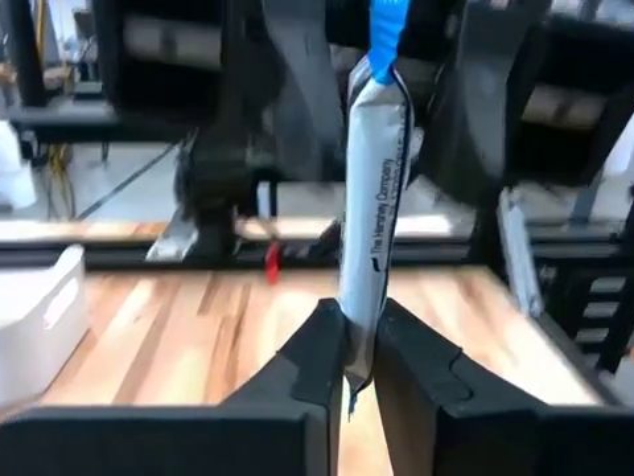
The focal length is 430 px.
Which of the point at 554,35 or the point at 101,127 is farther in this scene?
the point at 101,127

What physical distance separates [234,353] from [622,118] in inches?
13.87

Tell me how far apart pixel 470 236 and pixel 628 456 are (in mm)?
568

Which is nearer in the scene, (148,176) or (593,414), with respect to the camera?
(593,414)

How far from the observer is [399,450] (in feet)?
0.267

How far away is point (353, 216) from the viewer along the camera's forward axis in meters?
0.084

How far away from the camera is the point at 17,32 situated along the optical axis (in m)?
0.802

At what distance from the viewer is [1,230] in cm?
63.4

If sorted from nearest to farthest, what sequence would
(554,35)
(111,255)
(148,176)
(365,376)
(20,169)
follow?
(365,376)
(554,35)
(111,255)
(20,169)
(148,176)

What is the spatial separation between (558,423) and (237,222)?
0.555 m

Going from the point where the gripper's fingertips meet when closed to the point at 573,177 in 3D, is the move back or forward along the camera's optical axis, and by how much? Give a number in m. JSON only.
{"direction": "forward", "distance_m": 0.052}

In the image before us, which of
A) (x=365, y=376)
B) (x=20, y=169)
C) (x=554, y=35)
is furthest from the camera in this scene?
(x=20, y=169)

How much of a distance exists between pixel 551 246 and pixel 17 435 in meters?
0.651

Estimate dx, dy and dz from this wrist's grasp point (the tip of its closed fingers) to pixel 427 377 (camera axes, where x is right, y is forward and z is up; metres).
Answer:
(0.007, -0.042, -0.002)

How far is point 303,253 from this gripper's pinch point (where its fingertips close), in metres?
0.447

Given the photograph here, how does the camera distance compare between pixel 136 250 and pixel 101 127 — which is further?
pixel 101 127

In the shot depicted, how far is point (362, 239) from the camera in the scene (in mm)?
85

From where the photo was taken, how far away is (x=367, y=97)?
76 mm

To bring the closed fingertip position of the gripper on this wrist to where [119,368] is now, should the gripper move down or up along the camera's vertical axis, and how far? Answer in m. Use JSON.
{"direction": "down", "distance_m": 0.098}

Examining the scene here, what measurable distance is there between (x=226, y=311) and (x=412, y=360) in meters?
0.418

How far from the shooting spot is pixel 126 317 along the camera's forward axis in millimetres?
458

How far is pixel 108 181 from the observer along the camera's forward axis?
3423 mm

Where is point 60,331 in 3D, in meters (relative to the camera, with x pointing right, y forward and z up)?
(-0.228, 0.375, -0.083)

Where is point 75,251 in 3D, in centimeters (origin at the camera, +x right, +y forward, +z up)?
(-23.8, 42.0, -1.4)

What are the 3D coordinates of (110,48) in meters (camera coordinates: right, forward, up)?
(-0.067, 0.139, 0.062)

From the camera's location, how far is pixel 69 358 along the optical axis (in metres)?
0.396

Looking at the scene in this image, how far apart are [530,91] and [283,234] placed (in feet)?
1.588
